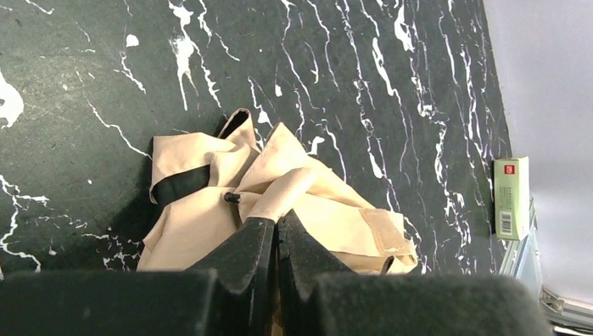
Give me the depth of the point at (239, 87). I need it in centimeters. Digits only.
20.1
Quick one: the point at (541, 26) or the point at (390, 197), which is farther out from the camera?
point at (541, 26)
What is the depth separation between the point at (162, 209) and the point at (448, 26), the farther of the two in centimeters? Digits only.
25.8
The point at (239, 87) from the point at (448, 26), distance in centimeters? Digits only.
31.2
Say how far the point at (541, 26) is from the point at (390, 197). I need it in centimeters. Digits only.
36.9
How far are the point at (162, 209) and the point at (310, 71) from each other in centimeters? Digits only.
13.8
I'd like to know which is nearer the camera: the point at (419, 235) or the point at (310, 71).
point at (310, 71)
